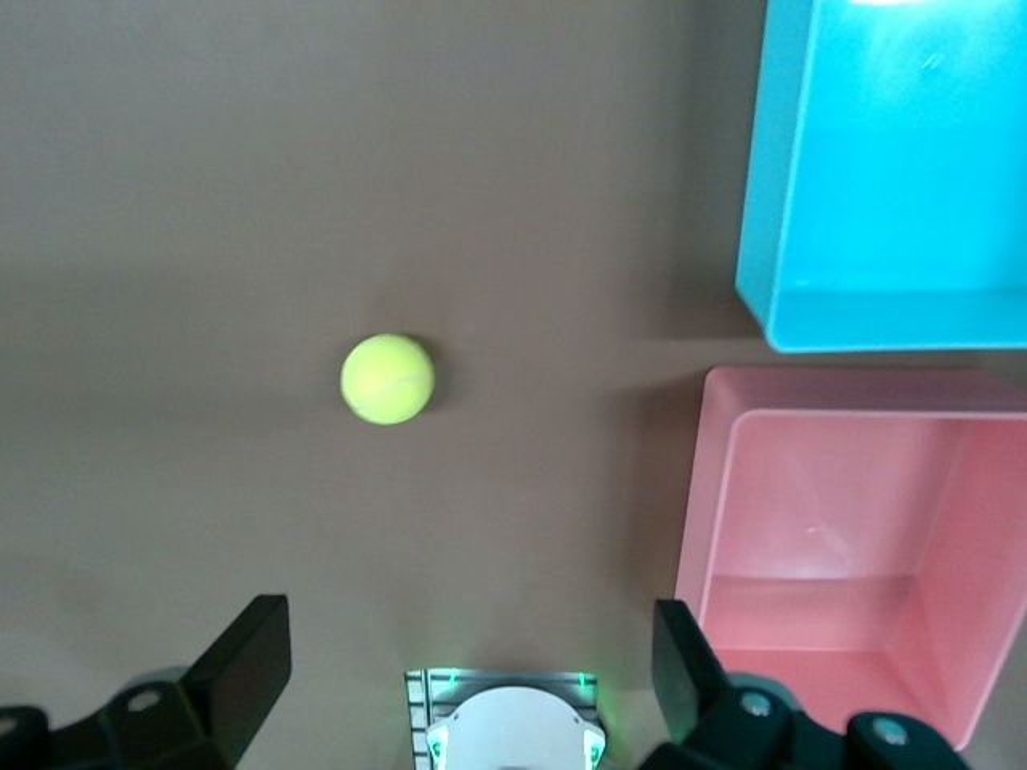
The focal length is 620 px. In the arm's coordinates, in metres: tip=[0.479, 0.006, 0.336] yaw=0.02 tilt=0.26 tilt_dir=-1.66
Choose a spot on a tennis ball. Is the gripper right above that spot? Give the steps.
Tennis ball: at (387, 380)
Spot straight below the gripper: (511, 303)
Gap right in the picture ≈ -0.087 m
Gap up in the picture ≈ -0.042 m
Picture right, in the arm's axes = (cos(yaw), sin(yaw)) = (cos(0.02), sin(0.02)) = (1.000, 0.020)
Picture up, in the arm's axes = (-sin(yaw), cos(yaw)) = (-0.020, 1.000)
Move = gap right × picture right + gap up × picture up = -0.087 × (1.000, 0.020) + (-0.042) × (-0.020, 1.000) = (-0.086, -0.044) m
New position = tip + move = (0.479, 0.006) + (-0.086, -0.044) = (0.393, -0.038) m
Length of the move = √((-0.086)² + (-0.044)²) = 0.097 m
Lined up (within 0.02 m)? 0.097 ≥ 0.02, so no
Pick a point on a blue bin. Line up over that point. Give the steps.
Blue bin: at (886, 220)
Spot straight below the gripper: (511, 303)
Gap right in the picture ≈ 0.273 m
Gap up in the picture ≈ 0.062 m
Picture right, in the arm's axes = (cos(yaw), sin(yaw)) = (cos(0.02), sin(0.02)) = (1.000, 0.020)
Picture up, in the arm's axes = (-sin(yaw), cos(yaw)) = (-0.020, 1.000)
Move = gap right × picture right + gap up × picture up = 0.273 × (1.000, 0.020) + 0.062 × (-0.020, 1.000) = (0.272, 0.067) m
New position = tip + move = (0.479, 0.006) + (0.272, 0.067) = (0.751, 0.073) m
Length of the move = √(0.272² + 0.067²) = 0.280 m
Lined up before the move (within 0.02 m)? 0.280 ≥ 0.02, so no
